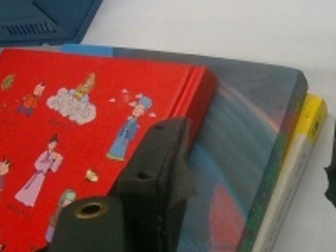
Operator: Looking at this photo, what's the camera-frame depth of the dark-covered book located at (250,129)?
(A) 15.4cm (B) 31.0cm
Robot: (A) 15.4cm
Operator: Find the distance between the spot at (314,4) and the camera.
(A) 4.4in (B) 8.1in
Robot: (B) 8.1in
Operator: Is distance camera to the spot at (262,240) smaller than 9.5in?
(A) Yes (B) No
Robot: (A) Yes
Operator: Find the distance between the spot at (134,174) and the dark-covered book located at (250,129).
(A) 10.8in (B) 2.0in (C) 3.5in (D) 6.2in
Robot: (C) 3.5in
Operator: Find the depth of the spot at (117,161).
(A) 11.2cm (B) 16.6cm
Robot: (B) 16.6cm
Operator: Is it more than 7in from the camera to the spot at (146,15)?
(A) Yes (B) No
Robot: (A) Yes
